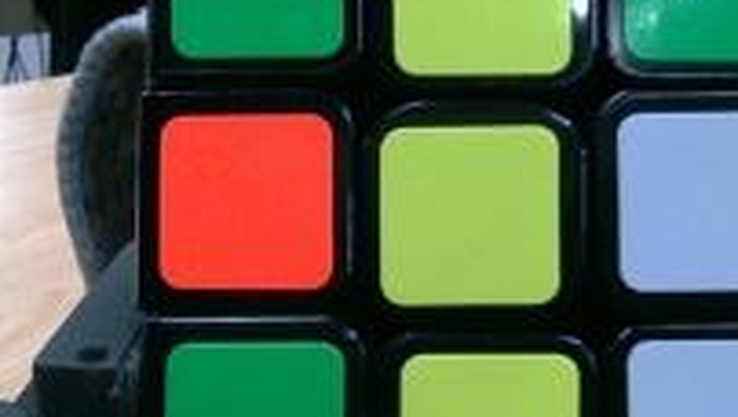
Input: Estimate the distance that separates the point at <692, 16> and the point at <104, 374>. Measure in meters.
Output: 0.064 m.
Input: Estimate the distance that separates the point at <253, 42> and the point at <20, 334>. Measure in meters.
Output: 0.279 m.
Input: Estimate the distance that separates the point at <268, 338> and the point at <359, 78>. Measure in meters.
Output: 0.027 m.
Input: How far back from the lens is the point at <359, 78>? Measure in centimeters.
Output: 7.9 cm.
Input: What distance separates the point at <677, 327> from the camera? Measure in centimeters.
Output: 7.5 cm.
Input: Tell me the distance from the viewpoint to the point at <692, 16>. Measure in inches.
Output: 3.0 in.
